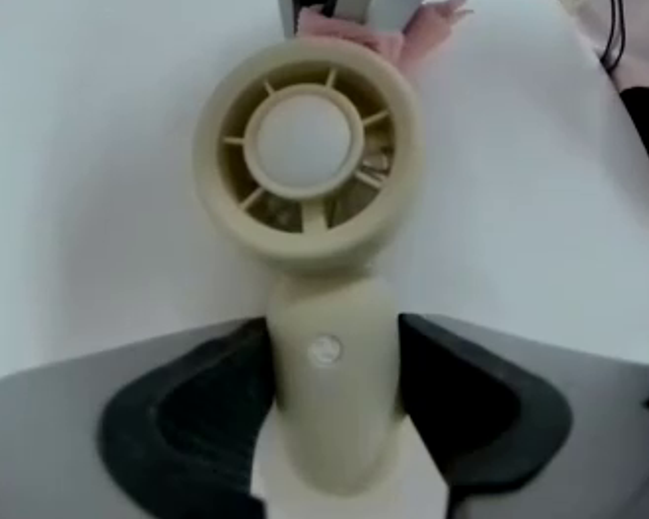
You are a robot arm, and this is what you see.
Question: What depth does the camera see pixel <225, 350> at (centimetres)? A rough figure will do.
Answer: 8 centimetres

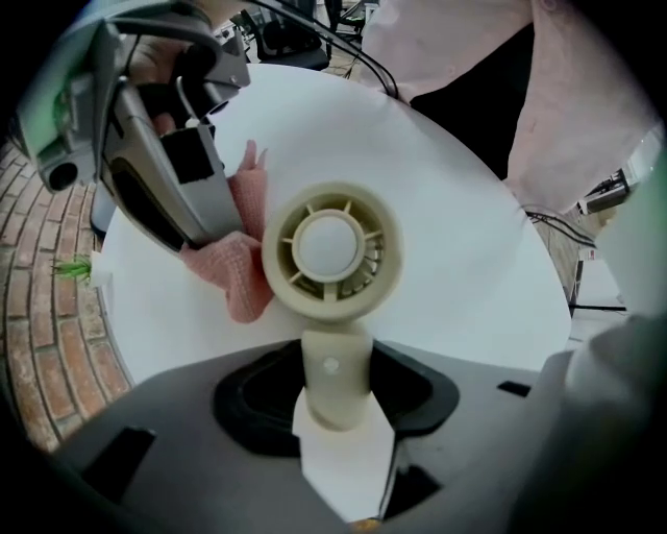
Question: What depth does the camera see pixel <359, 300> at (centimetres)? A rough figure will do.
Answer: 7 centimetres

